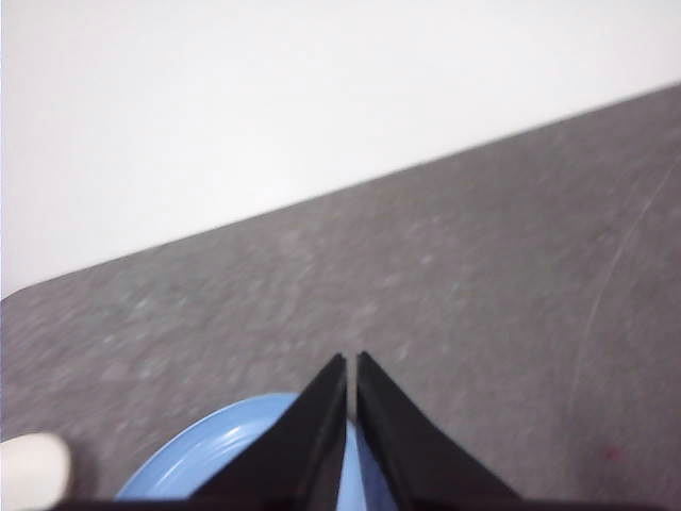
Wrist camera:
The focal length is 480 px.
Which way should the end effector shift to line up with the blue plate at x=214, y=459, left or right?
Left.
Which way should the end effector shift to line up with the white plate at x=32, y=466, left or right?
Left.
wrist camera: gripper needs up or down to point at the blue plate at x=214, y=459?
Down.
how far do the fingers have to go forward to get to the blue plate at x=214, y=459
Roughly 18.2 cm.
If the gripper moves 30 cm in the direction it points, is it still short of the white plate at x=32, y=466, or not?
No.
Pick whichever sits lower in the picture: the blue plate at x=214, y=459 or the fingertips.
The blue plate at x=214, y=459.
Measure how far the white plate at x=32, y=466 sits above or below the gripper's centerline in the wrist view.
Down by 26.1 cm.
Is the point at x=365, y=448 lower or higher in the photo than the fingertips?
Lower.
